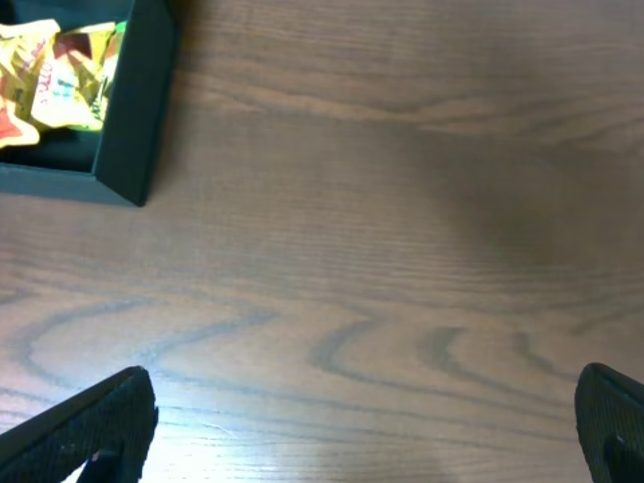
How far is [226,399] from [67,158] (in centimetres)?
24.2

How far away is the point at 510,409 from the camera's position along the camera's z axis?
0.35 meters

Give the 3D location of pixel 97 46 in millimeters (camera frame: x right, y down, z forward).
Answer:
(-191, -167, 387)

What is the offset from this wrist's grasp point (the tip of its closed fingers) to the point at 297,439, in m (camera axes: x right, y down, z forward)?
(-0.027, 0.122, 0.253)

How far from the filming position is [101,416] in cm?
8.3

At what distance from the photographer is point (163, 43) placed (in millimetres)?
383

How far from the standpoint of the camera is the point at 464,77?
414mm

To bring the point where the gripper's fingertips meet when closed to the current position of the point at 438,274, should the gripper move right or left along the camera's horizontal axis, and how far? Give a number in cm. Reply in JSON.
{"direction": "right", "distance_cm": 9.4}

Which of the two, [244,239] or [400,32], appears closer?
[244,239]

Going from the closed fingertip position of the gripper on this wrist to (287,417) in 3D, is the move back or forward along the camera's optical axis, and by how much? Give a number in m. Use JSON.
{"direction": "forward", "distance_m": 0.256}

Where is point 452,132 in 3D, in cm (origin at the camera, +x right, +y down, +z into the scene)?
(12.4, -10.3, 40.2)

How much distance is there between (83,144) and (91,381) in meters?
0.20

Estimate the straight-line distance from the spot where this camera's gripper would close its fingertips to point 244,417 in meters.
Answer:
0.28

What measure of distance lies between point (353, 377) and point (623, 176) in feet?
1.05

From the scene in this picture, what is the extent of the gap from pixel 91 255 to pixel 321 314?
0.642ft

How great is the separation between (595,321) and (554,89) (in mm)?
228

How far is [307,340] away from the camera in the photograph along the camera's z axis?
0.36m

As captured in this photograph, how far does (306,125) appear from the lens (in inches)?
15.78

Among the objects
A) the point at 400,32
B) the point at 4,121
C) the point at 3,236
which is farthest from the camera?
the point at 400,32

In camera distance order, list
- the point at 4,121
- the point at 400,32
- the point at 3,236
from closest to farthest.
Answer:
the point at 4,121 < the point at 3,236 < the point at 400,32

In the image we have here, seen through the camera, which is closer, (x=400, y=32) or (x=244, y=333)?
(x=244, y=333)

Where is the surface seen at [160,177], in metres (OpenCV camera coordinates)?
(-0.139, -0.055, 0.389)

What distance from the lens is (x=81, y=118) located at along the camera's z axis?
0.36m

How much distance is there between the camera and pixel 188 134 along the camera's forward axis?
397 millimetres

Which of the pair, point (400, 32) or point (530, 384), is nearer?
point (530, 384)

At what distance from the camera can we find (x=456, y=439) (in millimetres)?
348

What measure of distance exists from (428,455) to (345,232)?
19.6 centimetres
